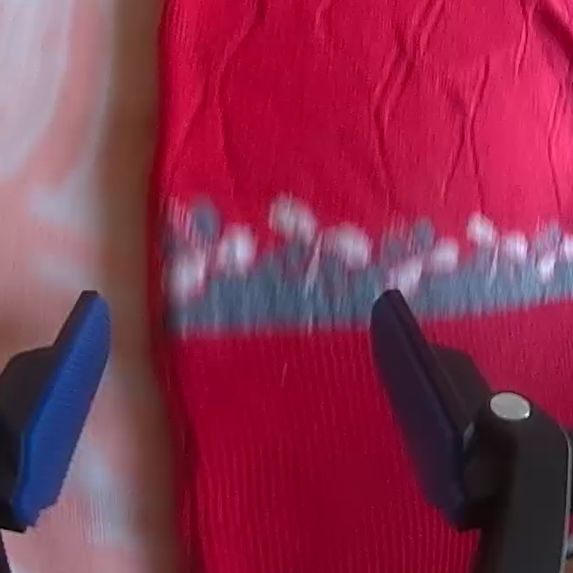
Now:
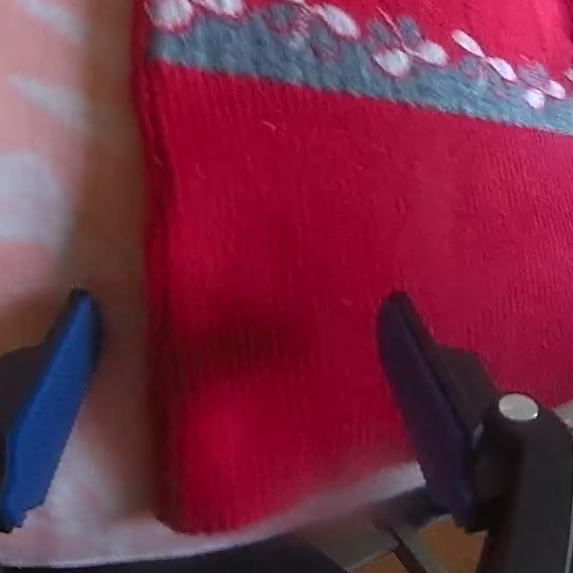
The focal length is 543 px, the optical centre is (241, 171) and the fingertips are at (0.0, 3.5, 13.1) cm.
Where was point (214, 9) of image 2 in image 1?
[227, 265]
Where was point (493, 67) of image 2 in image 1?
[505, 251]
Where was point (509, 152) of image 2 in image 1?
[515, 340]
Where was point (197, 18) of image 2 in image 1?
[211, 278]
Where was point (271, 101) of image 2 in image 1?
[284, 350]
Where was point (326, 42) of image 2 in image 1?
[338, 278]
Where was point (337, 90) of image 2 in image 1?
[348, 323]
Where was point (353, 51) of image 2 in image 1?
[364, 280]
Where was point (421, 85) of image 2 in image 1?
[431, 297]
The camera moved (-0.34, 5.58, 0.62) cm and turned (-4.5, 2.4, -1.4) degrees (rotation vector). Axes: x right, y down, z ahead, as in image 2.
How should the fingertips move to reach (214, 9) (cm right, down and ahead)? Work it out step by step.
Match in image 1: (227, 265)
Lens distortion: small
Corrected for the turn = (227, 265) rotated by (4.5, -2.4, 1.4) degrees = (203, 221)
Disparity in y = 221 - 9 = 212 px
Pixels from centre = 221 - 171 = 50 px
Depth = (focal length * move down - pixels from centre * move ahead) / disparity = (543 * 5.58 - 50 * 0.62) / 212 = (3029.94 - 31) / 212 = 2998.94 / 212 = 14.1 cm
Right of the camera: about -0.7 cm
Down from the camera: about -4.4 cm
Offset = (right, down, depth) - fingertips = (-0.7, -4.4, 14.1) - (0.0, 3.5, 13.1) = (-0.7, -7.9, 1.0) cm
Would the fingertips close on that exact spot? no
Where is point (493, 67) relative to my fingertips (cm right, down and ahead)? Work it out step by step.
Match in image 1: (505, 251)
Lens distortion: too large to triangulate
Depth: about 18.6 cm
Right of the camera: about 9.5 cm
Down from the camera: about -3.9 cm
Offset = (right, down, depth) - fingertips = (9.5, -3.9, 18.6) - (0.0, 3.5, 13.1) = (9.5, -7.4, 5.5) cm
Would the fingertips close on that exact spot? no
